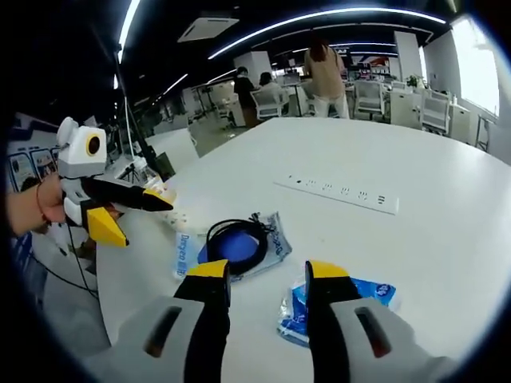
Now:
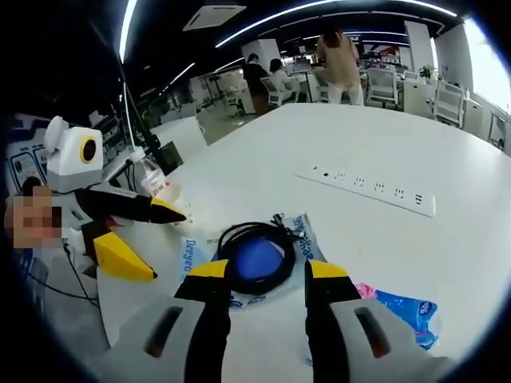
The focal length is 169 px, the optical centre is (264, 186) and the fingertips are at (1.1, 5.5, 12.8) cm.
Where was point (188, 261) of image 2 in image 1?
[182, 251]
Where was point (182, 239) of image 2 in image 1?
[177, 234]
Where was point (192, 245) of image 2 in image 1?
[185, 239]
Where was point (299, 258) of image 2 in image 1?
[270, 246]
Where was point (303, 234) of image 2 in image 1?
[273, 228]
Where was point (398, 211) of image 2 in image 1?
[361, 210]
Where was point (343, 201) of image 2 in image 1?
[311, 203]
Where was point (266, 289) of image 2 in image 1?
[244, 270]
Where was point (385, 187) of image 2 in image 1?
[350, 191]
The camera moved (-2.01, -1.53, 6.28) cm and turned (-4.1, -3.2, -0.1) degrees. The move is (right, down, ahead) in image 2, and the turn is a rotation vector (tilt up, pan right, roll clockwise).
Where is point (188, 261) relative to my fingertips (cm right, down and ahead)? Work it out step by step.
Match in image 1: (182, 251)
Lens distortion: large, but it mostly cancels out here
With the camera's turn undone = (182, 251) rotated by (4.1, 3.2, 0.1) degrees = (195, 236)
Shift in y = 236 − 261 = -25 px
Pixels from centre = 236 − 186 = 50 px
Depth = (focal length × move down − pixels from centre × move ahead) / shift = (169 × (-1.53) − 50 × 6.28) / (-25) = (-258.57 − 314) / (-25) = -572.57 / (-25) = 22.9 cm
Right of the camera ≈ -12.1 cm
Down from the camera ≈ 12.0 cm
From the fingertips = (right, down, depth) − fingertips = (-12.1, 12.0, 22.9) − (1.1, 5.5, 12.8) = (-13.2, 6.5, 10.1) cm
Between the fingers? no
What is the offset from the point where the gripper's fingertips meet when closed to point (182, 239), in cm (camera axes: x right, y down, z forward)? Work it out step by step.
Match in image 1: (177, 234)
Lens distortion: large, but it mostly cancels out here
With the camera's turn undone = (177, 234) rotated by (4.1, 3.2, 0.1) degrees = (190, 220)
Shift in y = 220 − 239 = -19 px
Pixels from centre = 220 − 186 = 34 px
Depth = (focal length × move down − pixels from centre × move ahead) / shift = (169 × (-1.53) − 34 × 6.28) / (-19) = (-258.57 − 213.52) / (-19) = -472.09 / (-19) = 24.8 cm
Right of the camera ≈ -13.6 cm
Down from the camera ≈ 9.0 cm
From the fingertips = (right, down, depth) − fingertips = (-13.6, 9.0, 24.8) − (1.1, 5.5, 12.8) = (-14.7, 3.5, 12.0) cm
Between the fingers? no
